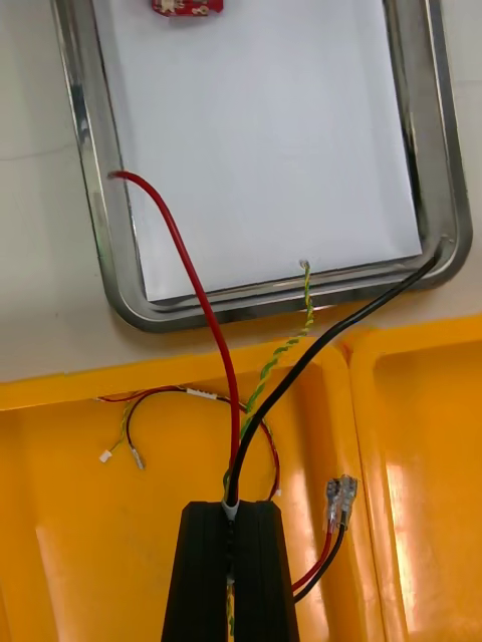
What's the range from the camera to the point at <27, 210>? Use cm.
30.3 centimeters.
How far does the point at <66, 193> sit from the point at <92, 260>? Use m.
0.055 meters.
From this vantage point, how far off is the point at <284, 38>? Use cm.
29.0 centimeters.
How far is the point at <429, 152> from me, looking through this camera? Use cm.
28.3 centimeters.
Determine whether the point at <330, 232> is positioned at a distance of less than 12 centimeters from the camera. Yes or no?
No.
